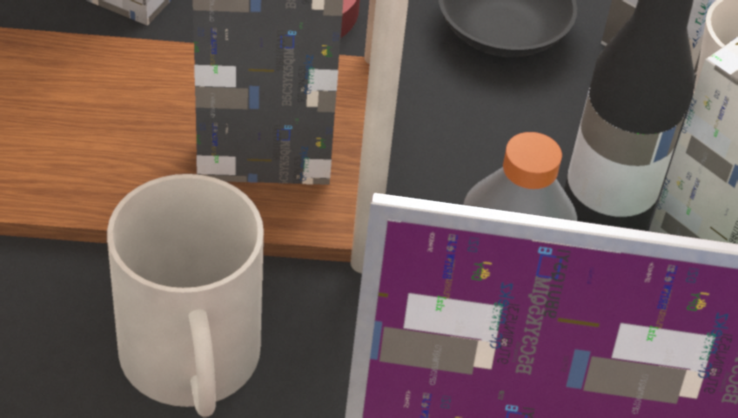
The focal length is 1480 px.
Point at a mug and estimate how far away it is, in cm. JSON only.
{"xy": [177, 322], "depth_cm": 81.2}
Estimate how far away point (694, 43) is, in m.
1.050
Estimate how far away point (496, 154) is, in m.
1.027
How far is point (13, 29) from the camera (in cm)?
105.8
